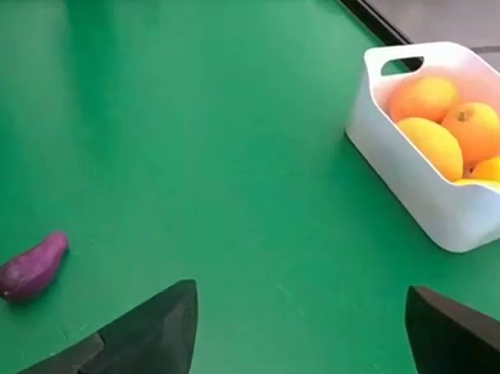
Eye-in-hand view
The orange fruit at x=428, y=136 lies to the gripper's right.
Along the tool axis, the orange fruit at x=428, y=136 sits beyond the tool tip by 270 mm.
